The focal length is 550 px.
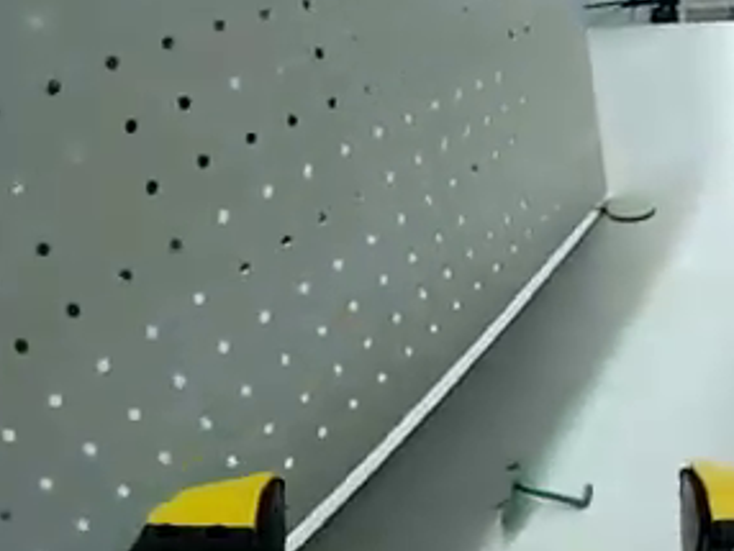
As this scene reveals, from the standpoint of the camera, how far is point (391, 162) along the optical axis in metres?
0.295

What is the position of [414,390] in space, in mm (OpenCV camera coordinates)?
(28, 73, 339)

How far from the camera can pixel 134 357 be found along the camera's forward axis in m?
0.208

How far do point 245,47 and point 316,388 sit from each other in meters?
0.171

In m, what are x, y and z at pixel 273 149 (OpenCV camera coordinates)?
(-0.044, -0.056, 0.241)

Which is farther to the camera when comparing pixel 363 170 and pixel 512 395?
pixel 512 395

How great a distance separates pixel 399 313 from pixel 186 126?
0.166 metres

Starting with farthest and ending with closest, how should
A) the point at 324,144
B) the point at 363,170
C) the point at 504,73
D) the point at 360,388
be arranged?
the point at 504,73 > the point at 360,388 > the point at 363,170 > the point at 324,144

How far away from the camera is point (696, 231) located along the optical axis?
0.425 m

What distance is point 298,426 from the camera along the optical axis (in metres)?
0.276

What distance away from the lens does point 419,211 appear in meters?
0.319

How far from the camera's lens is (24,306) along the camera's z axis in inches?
6.80

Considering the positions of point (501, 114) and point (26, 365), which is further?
point (501, 114)

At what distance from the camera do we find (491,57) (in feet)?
1.134

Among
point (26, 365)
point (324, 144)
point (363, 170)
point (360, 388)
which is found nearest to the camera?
point (26, 365)

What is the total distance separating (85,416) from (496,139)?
1.007 ft

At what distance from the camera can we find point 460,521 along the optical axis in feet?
0.873

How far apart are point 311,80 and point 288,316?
0.113 m

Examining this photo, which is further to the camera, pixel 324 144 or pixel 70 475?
pixel 324 144

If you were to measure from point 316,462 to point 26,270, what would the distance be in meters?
0.182

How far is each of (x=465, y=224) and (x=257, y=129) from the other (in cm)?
16.9

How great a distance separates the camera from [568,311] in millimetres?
393

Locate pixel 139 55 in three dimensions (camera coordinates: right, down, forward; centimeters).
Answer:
(-9.3, -8.2, 18.8)
